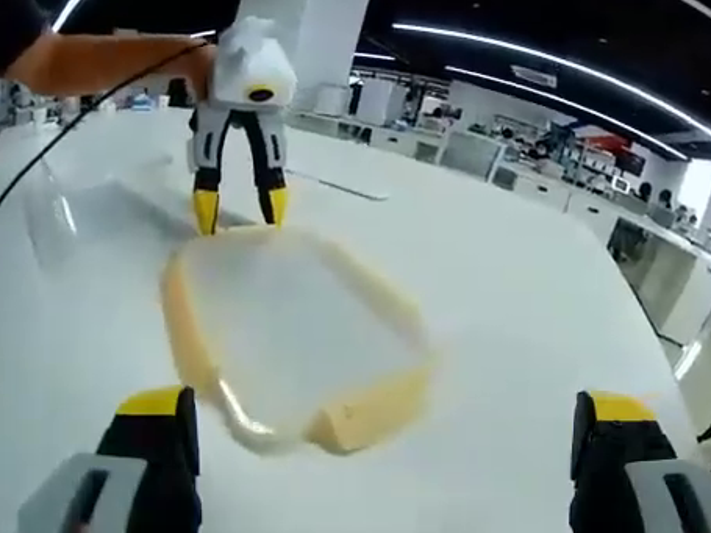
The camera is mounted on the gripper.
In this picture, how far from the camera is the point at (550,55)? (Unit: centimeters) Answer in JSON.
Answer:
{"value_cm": 331.0}
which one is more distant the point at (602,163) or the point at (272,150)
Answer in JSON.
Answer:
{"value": "point at (602,163)"}
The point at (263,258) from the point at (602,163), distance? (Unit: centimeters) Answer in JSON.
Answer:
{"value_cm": 536.3}
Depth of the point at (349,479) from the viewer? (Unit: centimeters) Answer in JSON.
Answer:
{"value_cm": 12.1}
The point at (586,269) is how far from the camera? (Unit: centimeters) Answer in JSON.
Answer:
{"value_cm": 43.0}
